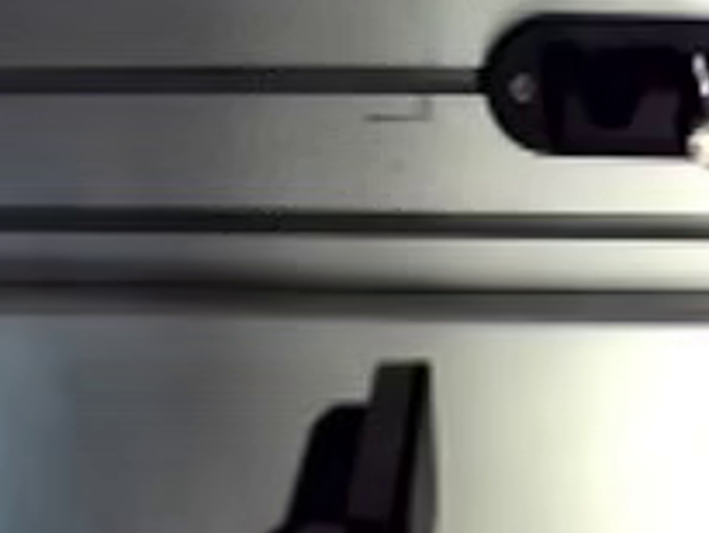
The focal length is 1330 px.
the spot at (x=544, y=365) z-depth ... 45.2 cm.
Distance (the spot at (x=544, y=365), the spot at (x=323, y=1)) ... 14.4 cm.
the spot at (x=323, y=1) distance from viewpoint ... 42.2 cm.
